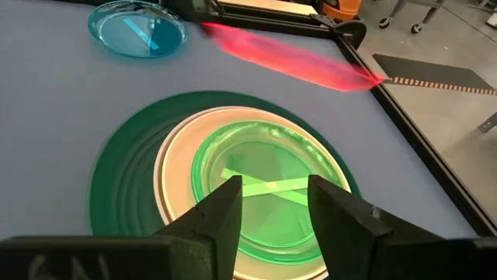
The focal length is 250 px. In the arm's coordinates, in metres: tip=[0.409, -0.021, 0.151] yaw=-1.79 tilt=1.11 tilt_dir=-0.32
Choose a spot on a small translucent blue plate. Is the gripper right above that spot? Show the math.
Small translucent blue plate: at (135, 26)
Going straight down, the gripper lands at: (225, 278)
Gap right in the picture ≈ -0.190 m
Gap up in the picture ≈ 0.384 m
Picture right, in the arm's axes = (cos(yaw), sin(yaw)) = (cos(-1.79), sin(-1.79)) = (-0.217, -0.976)
Picture up, in the arm's axes = (-sin(yaw), cos(yaw)) = (0.976, -0.217)
Move = gap right × picture right + gap up × picture up = -0.190 × (-0.217, -0.976) + 0.384 × (0.976, -0.217) = (0.416, 0.102) m
New position = tip + move = (0.409, -0.021) + (0.416, 0.102) = (0.825, 0.081) m
Distance to move = √(0.416² + 0.102²) = 0.428 m
Lined up (within 0.02 m)? 0.428 ≥ 0.02, so no
